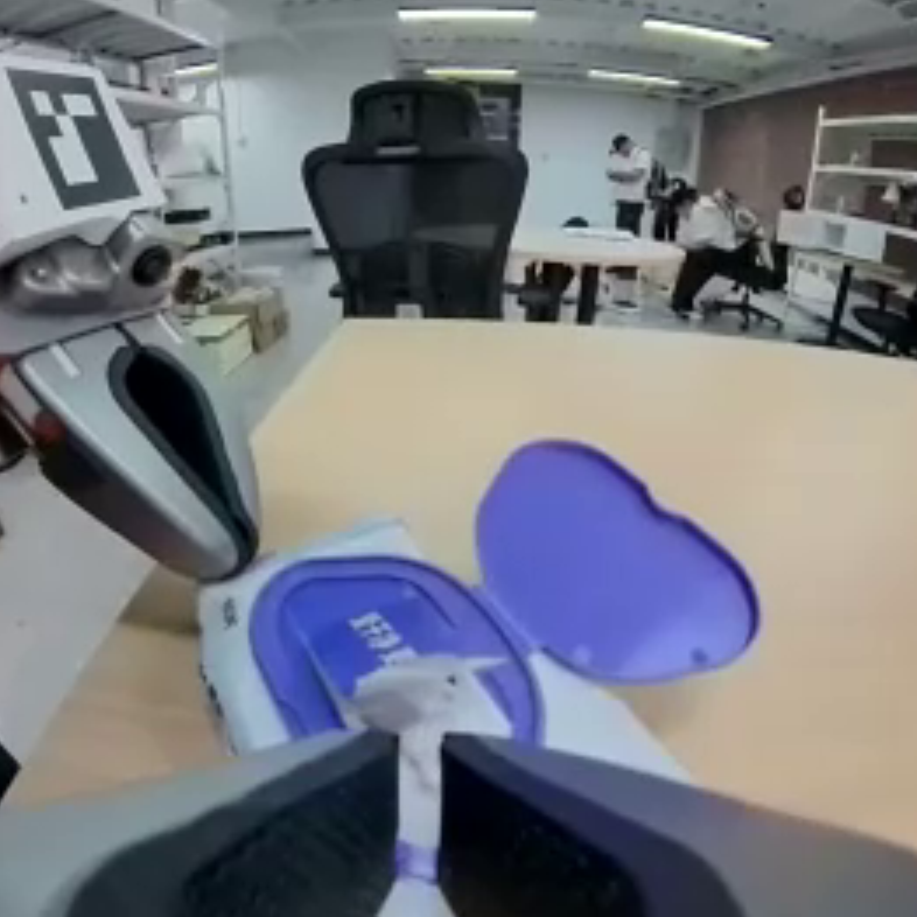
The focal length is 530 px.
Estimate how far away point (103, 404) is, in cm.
16.5
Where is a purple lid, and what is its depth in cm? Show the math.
Pixel: (607, 579)
Endpoints: (492, 485), (718, 668)
Apparent span = √((718 - 492)² + (668 - 485)²) = 291 px
Real span ≈ 10.6 cm
Depth = focal length × real span / apparent span = 530 × 10.6 / 291 = 19.3 cm
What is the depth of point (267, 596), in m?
0.184
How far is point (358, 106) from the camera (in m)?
1.085
